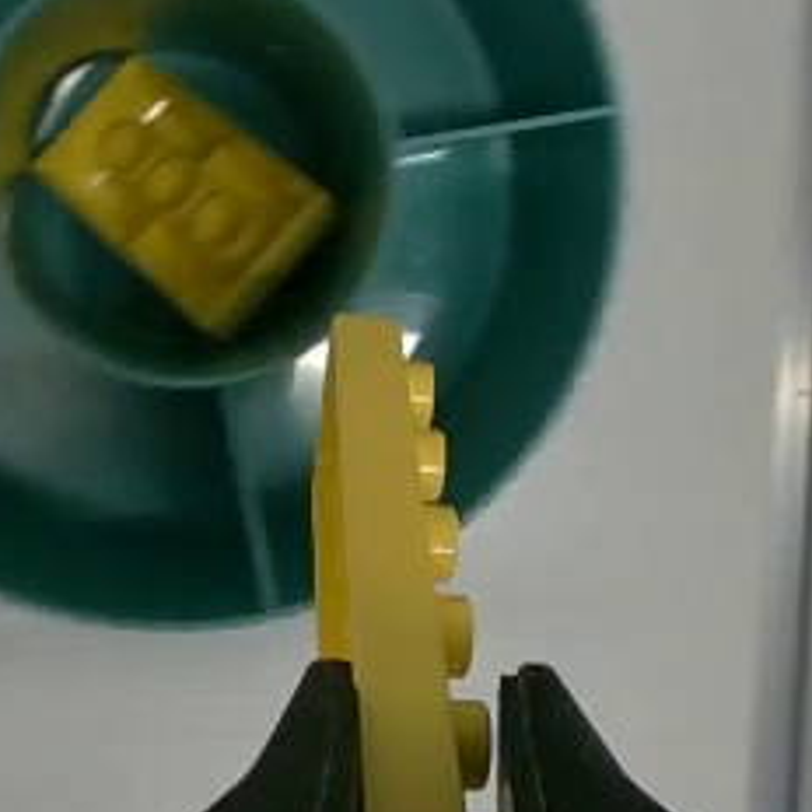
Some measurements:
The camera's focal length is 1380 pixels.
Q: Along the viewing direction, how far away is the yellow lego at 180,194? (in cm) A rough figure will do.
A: Approximately 25 cm.
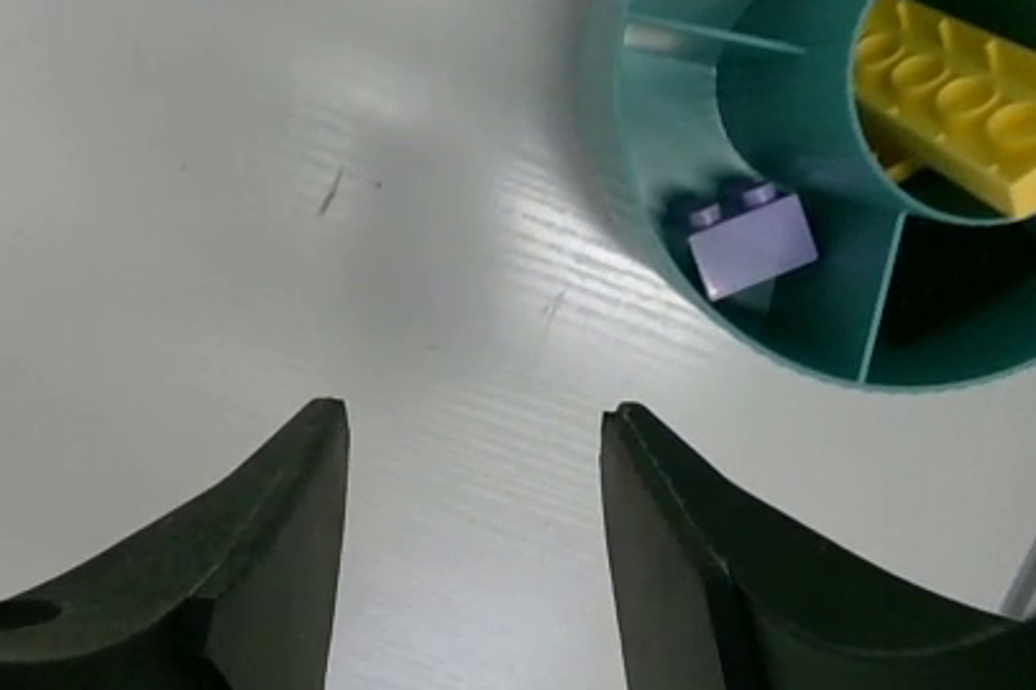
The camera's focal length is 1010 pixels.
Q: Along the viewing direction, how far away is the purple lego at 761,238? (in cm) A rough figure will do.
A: Approximately 27 cm.
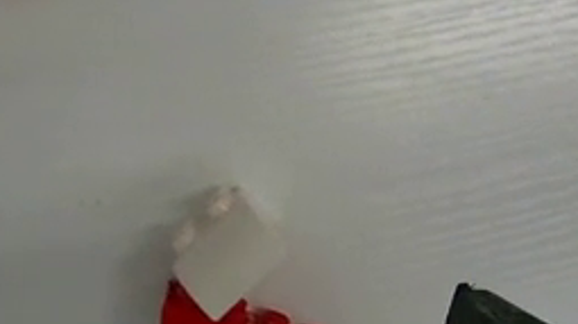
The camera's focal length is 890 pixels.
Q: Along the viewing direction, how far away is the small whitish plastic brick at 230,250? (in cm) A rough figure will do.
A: Approximately 27 cm.
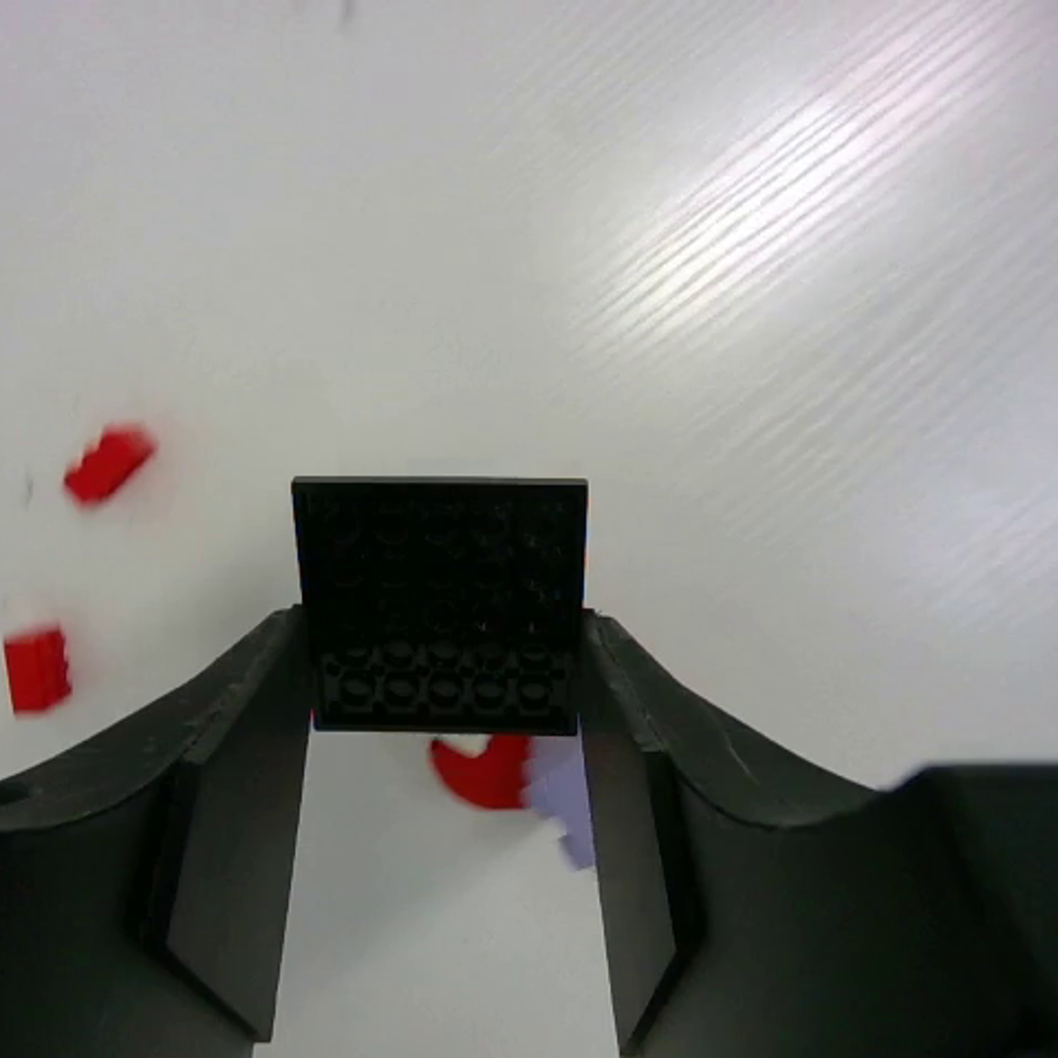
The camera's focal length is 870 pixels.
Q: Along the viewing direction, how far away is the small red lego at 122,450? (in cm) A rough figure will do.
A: Approximately 25 cm.
